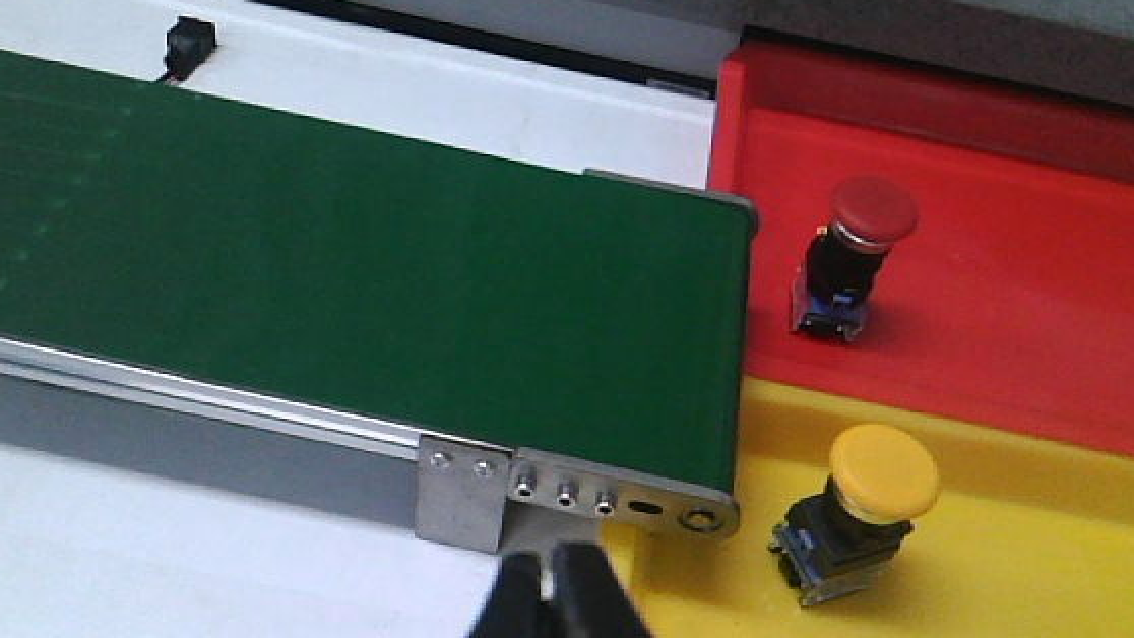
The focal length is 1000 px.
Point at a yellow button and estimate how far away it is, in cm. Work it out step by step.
Location: (885, 470)
Edge pixels: (833, 482), (933, 462)
Size in the image = √((933 − 833)² + (482 − 462)²) = 102 px
Actual size ≈ 3.6 cm
Distance = focal length × actual size / size in the image = 1000 × 3.6 / 102 = 35.3 cm
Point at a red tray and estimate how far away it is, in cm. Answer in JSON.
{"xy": [1037, 311], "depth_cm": 51.0}
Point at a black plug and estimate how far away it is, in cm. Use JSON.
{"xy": [190, 41], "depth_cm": 55.8}
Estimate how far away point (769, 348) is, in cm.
47.5
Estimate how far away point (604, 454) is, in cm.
34.5
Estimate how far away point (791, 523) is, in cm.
38.3
